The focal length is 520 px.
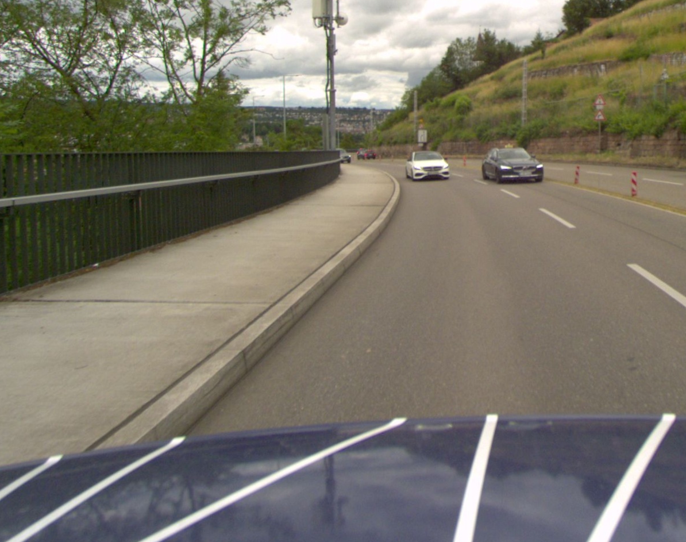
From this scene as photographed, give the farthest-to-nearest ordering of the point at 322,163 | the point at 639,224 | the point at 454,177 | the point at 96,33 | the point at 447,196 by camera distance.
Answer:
the point at 454,177 → the point at 322,163 → the point at 447,196 → the point at 96,33 → the point at 639,224

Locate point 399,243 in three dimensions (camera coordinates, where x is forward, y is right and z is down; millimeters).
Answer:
(9643, 1060, -467)

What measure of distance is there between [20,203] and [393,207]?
8.78 meters

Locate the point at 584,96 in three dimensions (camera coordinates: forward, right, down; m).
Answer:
(39.65, 20.33, -14.34)

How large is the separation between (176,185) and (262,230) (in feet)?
6.75

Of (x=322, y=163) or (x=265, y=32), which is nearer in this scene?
(x=265, y=32)

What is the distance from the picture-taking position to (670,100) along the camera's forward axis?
23.4 meters

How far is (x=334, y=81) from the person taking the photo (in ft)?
83.7

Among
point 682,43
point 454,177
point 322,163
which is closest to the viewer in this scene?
point 322,163

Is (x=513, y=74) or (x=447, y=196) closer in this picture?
(x=447, y=196)

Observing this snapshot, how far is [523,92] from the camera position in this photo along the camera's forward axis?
170ft

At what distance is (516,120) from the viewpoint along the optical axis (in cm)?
4546

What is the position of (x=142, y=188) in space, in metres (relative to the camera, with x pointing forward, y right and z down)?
(7.87, -2.51, -1.15)

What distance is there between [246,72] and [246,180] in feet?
18.8

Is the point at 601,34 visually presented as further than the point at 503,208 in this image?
Yes

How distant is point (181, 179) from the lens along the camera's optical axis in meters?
8.74

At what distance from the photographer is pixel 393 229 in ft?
37.3

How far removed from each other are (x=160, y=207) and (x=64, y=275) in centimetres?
186

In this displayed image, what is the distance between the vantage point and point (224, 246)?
8858 mm

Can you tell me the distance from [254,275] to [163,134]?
4790mm

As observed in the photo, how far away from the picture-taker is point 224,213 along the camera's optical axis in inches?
406

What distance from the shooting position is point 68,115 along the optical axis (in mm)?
11152

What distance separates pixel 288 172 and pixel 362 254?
596cm
